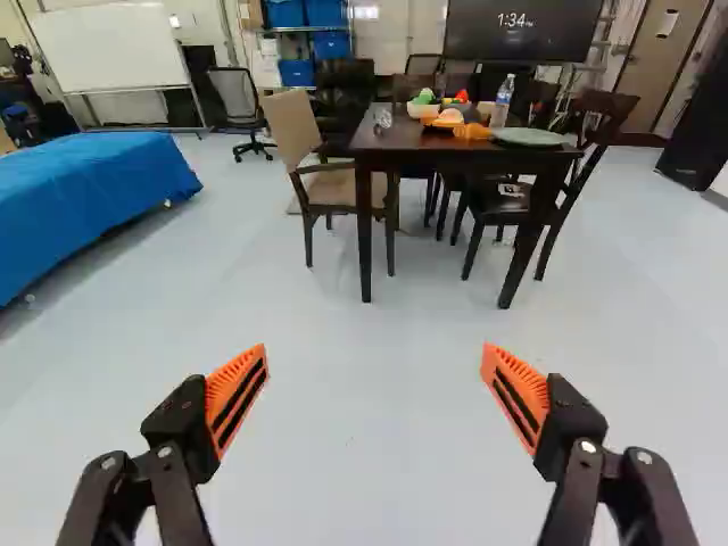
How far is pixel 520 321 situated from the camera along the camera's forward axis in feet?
4.162

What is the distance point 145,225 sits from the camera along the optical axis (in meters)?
1.989

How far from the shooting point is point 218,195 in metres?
2.392

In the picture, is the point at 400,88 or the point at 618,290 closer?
the point at 618,290

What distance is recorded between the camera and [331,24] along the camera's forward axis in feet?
9.747

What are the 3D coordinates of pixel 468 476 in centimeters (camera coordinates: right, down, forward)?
(28.2, 57.0, 81.9)

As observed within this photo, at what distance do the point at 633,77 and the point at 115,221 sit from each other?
673.6cm

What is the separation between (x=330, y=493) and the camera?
2.580 feet

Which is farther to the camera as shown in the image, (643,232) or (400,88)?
(643,232)

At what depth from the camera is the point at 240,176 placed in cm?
273.8

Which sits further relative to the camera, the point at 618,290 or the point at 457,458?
the point at 618,290

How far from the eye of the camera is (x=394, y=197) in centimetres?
120.8

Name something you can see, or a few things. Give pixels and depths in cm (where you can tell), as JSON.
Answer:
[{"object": "dark chair", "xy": [601, 105], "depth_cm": 104.7}, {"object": "plate", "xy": [527, 135]}, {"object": "table", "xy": [391, 138], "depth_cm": 96.6}, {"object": "bottle", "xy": [503, 100], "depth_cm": 102.1}]

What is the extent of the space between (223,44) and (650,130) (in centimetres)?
683.5

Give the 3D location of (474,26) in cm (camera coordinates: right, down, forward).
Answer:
(110.1, -288.0, 289.4)

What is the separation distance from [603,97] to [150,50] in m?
5.139

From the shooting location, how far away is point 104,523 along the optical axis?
0.081m

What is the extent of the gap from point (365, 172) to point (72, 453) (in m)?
1.333
